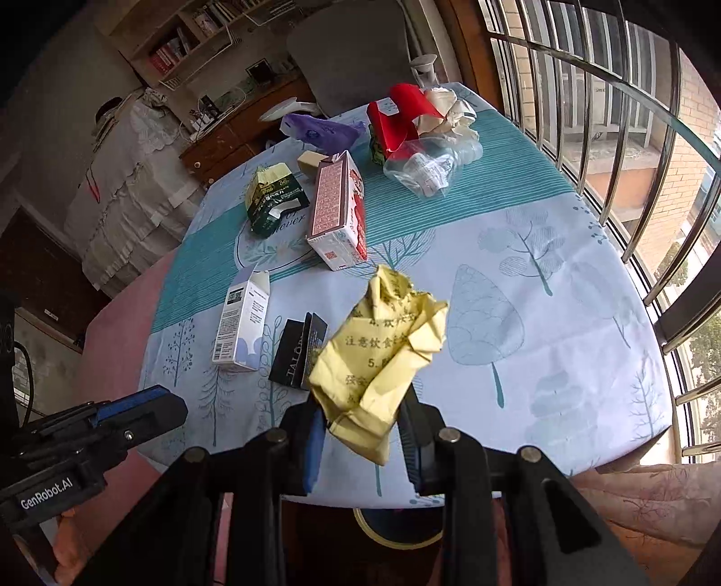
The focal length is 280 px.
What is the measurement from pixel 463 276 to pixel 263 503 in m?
0.21

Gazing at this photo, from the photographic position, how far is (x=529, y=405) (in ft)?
0.49

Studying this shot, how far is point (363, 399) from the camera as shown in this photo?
0.09m

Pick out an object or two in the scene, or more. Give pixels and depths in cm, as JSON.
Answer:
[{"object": "crumpled yellow paper", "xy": [381, 356], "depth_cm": 10.4}, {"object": "table", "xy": [586, 316], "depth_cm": 15.6}]

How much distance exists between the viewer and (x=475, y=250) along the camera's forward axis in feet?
0.72

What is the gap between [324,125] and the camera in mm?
337

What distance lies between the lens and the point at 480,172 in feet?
0.85

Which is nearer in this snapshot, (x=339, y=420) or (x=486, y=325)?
(x=339, y=420)

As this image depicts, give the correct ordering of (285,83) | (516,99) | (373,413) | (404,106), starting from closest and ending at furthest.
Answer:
(373,413) → (404,106) → (516,99) → (285,83)

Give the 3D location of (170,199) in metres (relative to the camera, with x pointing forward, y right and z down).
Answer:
(1.119, -1.015, -0.586)

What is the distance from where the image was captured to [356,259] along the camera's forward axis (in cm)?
25.7

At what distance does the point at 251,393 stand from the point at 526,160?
1.286ft

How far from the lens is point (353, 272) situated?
26.1 cm

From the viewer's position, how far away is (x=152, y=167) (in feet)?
3.21

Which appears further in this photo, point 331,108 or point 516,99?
point 331,108

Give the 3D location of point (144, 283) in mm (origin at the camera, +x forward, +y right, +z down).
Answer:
(862, -881, -108)

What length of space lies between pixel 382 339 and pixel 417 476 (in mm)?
54

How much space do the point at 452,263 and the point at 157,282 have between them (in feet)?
3.28
